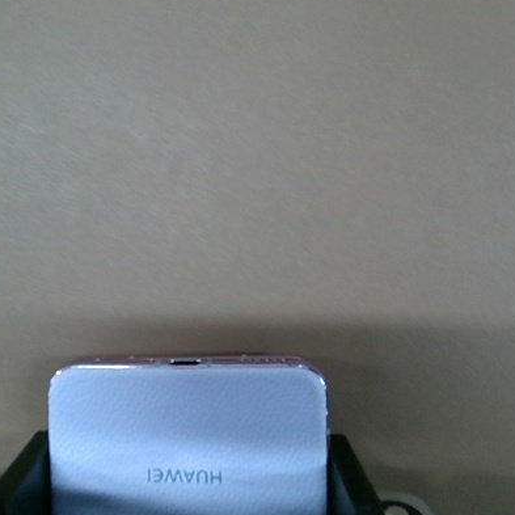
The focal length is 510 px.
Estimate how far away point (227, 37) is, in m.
0.148
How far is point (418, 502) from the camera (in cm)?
12.8
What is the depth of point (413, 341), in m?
0.149
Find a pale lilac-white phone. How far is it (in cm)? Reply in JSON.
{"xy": [188, 461], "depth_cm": 12.6}
